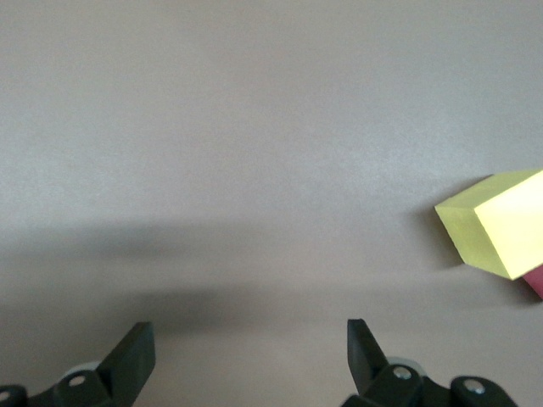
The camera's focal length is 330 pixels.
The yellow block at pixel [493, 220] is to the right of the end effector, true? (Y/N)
Y
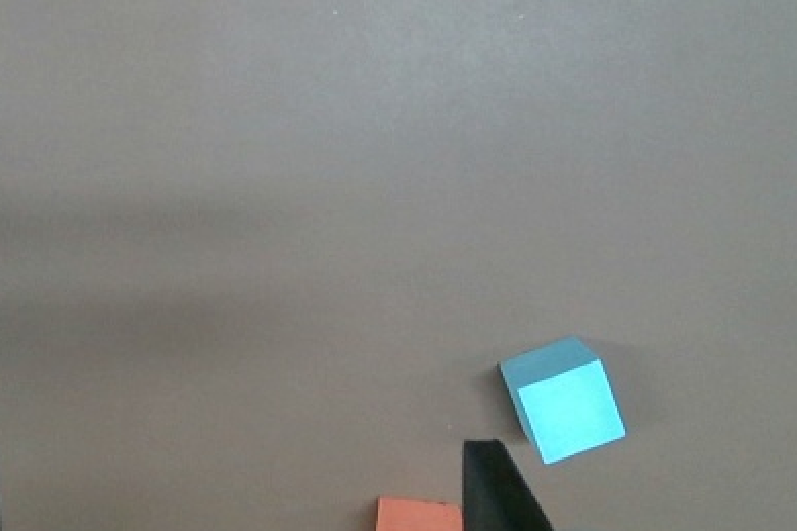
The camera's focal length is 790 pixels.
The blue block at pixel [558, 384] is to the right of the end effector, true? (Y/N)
Y
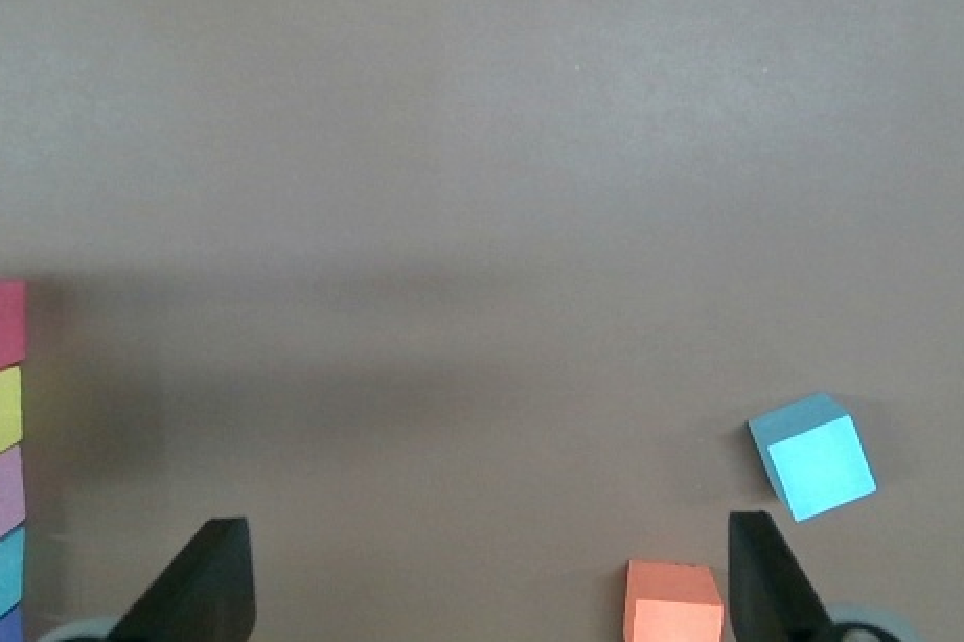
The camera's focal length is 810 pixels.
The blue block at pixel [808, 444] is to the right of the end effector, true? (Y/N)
Y
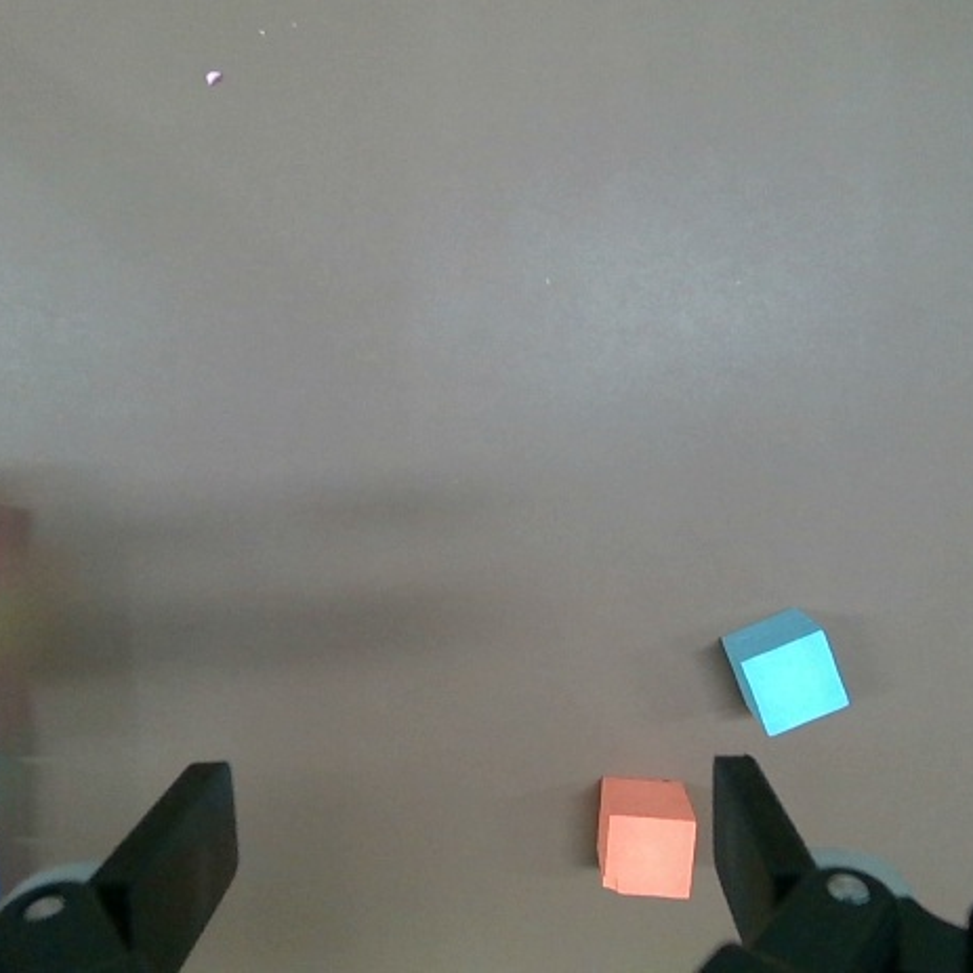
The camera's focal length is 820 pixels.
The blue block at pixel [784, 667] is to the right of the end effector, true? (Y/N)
Y
